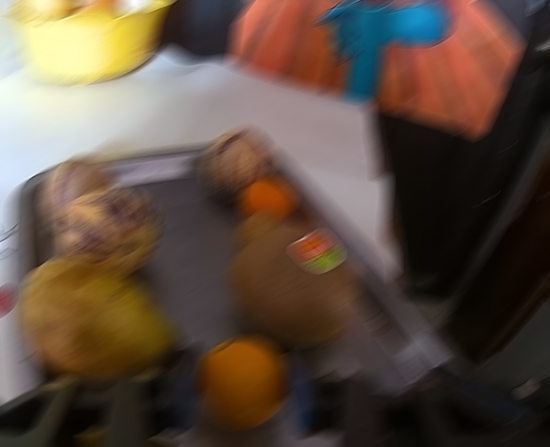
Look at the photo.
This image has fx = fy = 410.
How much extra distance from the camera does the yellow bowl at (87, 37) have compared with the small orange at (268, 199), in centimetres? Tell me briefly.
11.6 centimeters farther.
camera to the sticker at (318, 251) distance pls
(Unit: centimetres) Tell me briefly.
18.7 centimeters from the camera.
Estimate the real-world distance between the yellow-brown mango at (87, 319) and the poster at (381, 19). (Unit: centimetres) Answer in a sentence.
It comes to 78.5 centimeters.
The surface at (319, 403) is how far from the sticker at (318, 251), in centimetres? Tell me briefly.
Estimated: 9.3 centimeters.
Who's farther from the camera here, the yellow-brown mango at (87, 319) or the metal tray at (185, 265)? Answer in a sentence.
The metal tray, it's more distant.
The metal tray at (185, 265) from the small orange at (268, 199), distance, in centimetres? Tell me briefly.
Estimated: 6.9 centimeters.
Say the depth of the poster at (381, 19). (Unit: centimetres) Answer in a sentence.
That's 71.7 centimeters.
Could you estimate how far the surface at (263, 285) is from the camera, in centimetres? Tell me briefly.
Somewhere near 18.5 centimeters.
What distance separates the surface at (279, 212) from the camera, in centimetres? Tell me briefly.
Around 26.1 centimeters.
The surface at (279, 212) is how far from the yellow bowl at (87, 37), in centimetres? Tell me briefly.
Around 31.1 centimeters.
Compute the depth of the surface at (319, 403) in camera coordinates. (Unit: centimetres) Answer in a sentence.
The depth is 10.0 centimeters.
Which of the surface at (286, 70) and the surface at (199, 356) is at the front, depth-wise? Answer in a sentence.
The surface at (199, 356) sits closer.
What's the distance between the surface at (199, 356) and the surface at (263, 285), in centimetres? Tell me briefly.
About 6.0 centimeters.
